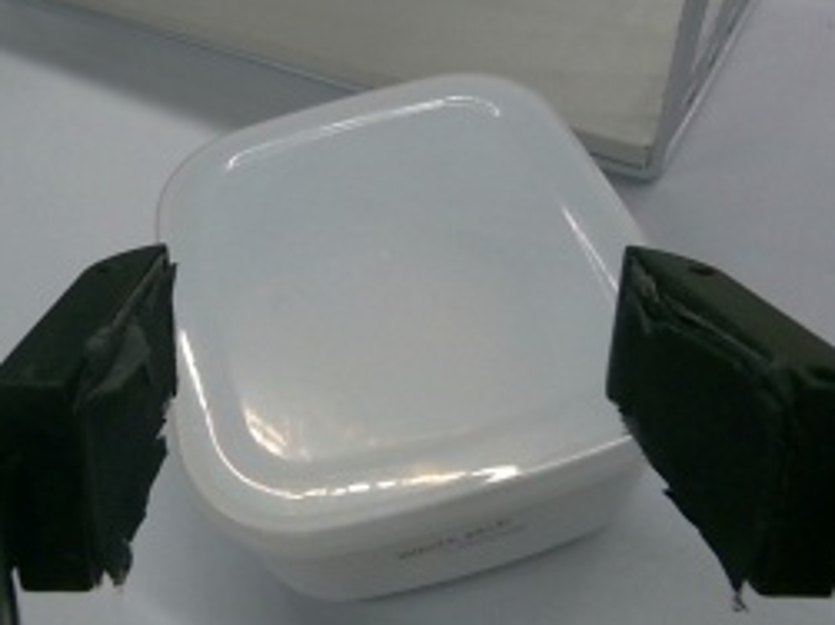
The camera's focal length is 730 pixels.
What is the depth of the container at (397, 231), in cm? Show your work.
Physical size ~ 13.3 cm
Edges: (391, 91), (423, 582)
Size in the image = sqrt((423 - 391)**2 + (582 - 91)**2) = 492 px
Depth = focal length * physical size / size in the image = 730 * 13.3 / 492 = 19.7 cm
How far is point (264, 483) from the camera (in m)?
0.145
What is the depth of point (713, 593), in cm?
17.9
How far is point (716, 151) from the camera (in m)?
0.267
